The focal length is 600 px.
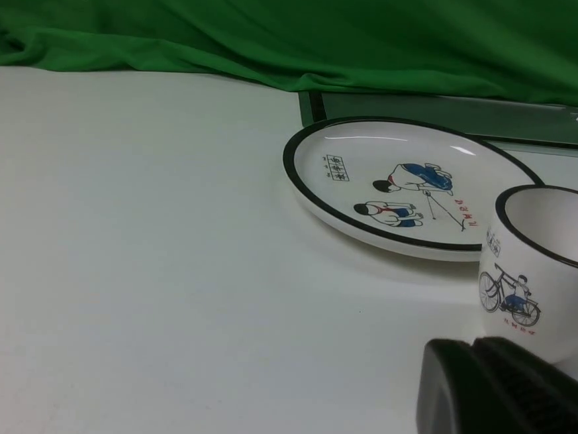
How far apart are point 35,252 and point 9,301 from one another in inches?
1.72

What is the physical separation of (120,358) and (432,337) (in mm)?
168

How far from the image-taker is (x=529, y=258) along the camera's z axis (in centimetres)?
28.0

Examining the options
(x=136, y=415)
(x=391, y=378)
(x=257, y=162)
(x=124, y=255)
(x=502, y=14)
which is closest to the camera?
(x=136, y=415)

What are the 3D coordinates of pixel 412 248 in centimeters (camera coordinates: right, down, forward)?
(7.3, 1.9, 36.4)

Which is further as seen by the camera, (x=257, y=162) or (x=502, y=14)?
(x=502, y=14)

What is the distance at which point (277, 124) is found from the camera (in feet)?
1.766

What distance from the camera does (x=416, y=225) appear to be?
1.362 ft

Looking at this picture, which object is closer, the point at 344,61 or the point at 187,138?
the point at 187,138

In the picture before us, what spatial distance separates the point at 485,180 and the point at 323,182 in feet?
0.418

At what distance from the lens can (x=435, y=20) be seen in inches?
23.82

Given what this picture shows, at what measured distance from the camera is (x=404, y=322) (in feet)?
1.119

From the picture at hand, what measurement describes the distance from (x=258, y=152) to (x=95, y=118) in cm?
14.3

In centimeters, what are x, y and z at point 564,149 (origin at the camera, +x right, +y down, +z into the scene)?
(24.6, -6.0, 56.5)

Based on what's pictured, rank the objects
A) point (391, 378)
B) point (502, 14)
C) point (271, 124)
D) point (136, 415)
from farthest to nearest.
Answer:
1. point (502, 14)
2. point (271, 124)
3. point (391, 378)
4. point (136, 415)

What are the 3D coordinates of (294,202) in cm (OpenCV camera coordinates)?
(0.4, -1.0, 43.2)

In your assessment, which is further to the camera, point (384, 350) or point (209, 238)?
point (209, 238)

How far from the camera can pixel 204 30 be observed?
1.963 ft

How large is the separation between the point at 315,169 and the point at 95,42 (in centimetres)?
27.5

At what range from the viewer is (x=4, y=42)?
0.589 metres

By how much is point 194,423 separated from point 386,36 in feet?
1.520

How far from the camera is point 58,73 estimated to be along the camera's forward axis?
0.569 metres

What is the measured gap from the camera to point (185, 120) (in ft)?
1.705
